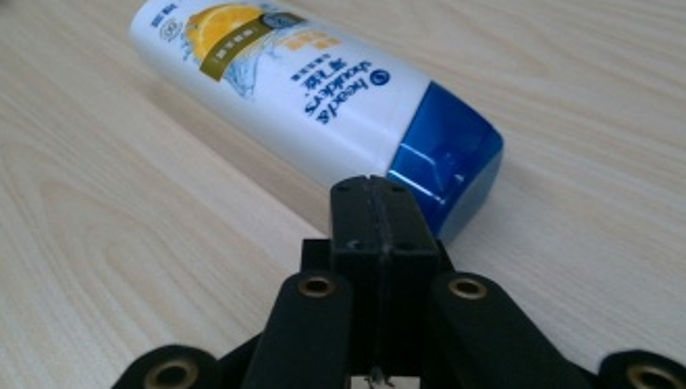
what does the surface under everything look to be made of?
light wood or wood-effect laminate
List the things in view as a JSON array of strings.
["shampoo bottle", "robot gripper", "table"]
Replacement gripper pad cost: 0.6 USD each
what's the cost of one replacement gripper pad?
0.6 USD
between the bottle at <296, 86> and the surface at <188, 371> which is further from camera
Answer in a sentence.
The bottle at <296, 86> is the farther one.
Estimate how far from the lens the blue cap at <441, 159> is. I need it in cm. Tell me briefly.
Close to 13.4 cm.
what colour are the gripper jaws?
black
